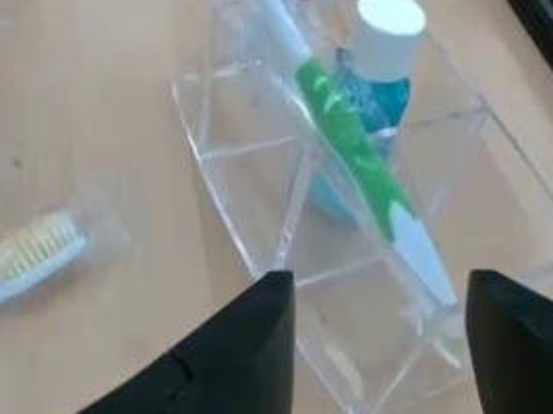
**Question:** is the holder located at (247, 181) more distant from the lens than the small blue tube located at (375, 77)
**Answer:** Yes

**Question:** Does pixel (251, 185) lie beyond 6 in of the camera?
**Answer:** Yes

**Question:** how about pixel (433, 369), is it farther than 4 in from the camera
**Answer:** Yes

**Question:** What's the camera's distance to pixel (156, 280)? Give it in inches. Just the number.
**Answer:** 9.5

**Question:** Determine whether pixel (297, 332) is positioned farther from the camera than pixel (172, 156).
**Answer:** No

